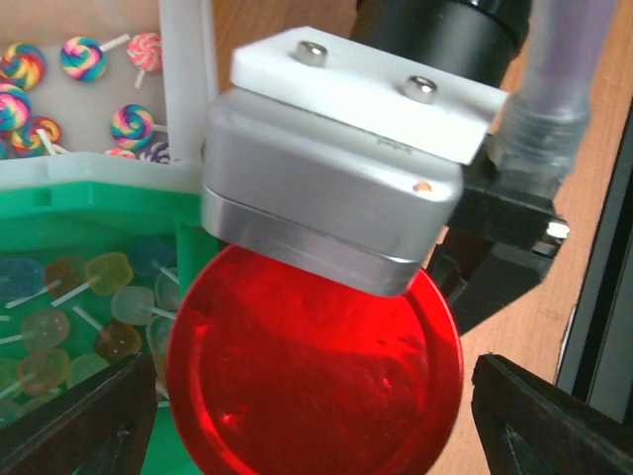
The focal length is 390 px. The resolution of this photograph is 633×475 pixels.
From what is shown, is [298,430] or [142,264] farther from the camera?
[142,264]

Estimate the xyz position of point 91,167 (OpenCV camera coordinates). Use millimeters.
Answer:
(-84, -27, 146)

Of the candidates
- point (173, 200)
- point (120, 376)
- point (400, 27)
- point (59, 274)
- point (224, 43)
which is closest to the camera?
point (120, 376)

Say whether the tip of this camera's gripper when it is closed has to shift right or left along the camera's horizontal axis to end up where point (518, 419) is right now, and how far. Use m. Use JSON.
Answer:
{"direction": "right", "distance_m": 0.039}

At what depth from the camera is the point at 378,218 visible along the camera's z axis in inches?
2.64

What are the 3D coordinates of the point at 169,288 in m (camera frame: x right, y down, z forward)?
(-0.076, 0.026, 0.205)

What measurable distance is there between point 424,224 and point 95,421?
0.07 meters

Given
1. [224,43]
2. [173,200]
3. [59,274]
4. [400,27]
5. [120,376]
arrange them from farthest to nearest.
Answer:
[224,43], [59,274], [173,200], [400,27], [120,376]

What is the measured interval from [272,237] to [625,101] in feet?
0.82

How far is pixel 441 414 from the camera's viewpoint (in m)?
0.09

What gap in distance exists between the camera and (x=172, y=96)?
0.18 metres

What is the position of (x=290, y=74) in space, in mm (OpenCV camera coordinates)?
(-4, -30, 70)

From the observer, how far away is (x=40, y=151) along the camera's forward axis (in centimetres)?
21.5

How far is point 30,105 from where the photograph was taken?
0.712 feet

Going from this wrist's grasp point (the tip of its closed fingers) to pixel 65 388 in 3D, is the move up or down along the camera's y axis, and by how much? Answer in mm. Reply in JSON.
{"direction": "down", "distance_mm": 43}

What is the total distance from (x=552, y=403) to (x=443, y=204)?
0.04 m

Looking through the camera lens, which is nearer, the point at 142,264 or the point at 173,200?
the point at 173,200

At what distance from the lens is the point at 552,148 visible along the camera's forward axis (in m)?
0.08

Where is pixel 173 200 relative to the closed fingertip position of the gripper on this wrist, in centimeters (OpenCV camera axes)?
(-6.2, -5.2, 7.5)

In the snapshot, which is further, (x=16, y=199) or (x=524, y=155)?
(x=16, y=199)

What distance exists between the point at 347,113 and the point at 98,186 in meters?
0.12

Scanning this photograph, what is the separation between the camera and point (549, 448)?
0.212 feet

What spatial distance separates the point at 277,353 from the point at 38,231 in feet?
0.46

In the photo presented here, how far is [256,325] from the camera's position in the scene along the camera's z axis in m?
0.09

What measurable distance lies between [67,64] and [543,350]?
0.30m

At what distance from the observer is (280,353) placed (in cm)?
8.5

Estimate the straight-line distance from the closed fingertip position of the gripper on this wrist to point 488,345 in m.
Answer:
0.14
